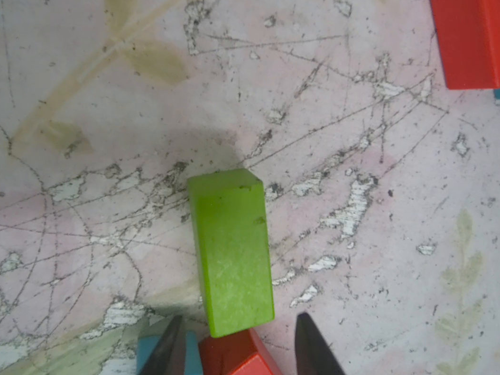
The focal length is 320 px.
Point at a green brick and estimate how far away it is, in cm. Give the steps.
Location: (226, 194)
Edge pixels: (198, 257), (268, 247)
Size in pixels = sqrt((268 - 198)**2 + (257 - 247)**2) = 71 px
Actual size ~ 3.0 cm
Distance from the camera = focal length * actual size / size in pixels = 320 * 3.0 / 71 = 13.5 cm
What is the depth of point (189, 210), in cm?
15.7
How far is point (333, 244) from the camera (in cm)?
18.2
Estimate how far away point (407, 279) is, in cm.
20.0
